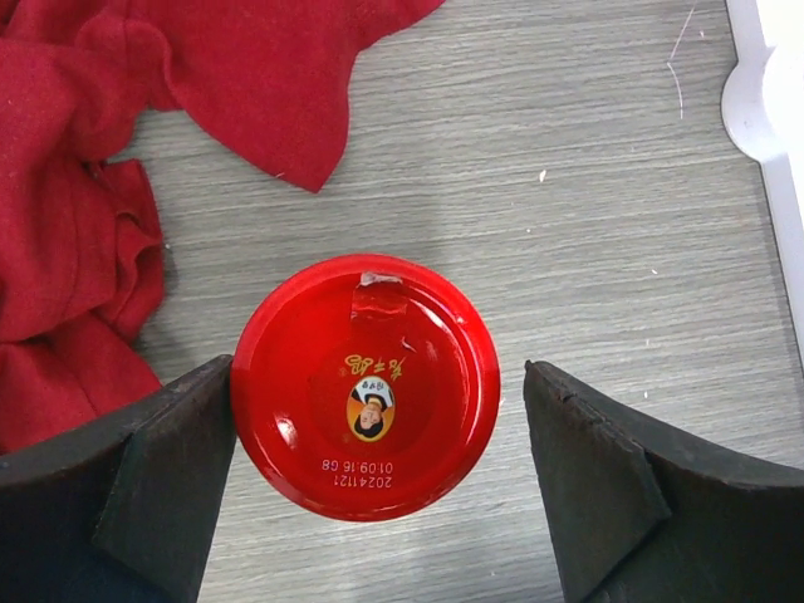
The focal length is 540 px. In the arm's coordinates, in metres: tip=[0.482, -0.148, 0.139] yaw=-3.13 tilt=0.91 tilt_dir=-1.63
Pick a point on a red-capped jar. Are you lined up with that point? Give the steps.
Red-capped jar: pixel (366, 382)
Spot straight below the gripper: (381, 369)
Gap right in the image: about -0.005 m
Gap up in the image: about -0.001 m
Image right, in the arm's axes = (cos(yaw), sin(yaw)) = (cos(-3.13), sin(-3.13)) = (-1.000, -0.012)
Image up, in the arm's axes = (-sin(yaw), cos(yaw)) = (0.012, -1.000)
Move = gap right * image right + gap up * image up = -0.005 * (-1.000, -0.012) + (-0.001) * (0.012, -1.000) = (0.005, 0.001) m
Goal = tip + move = (0.482, -0.148) + (0.005, 0.001) = (0.487, -0.147) m
Distance to move = sqrt(0.005^2 + 0.001^2) = 0.005 m
Lined up (within 0.02 m)? 0.005 < 0.02, so yes
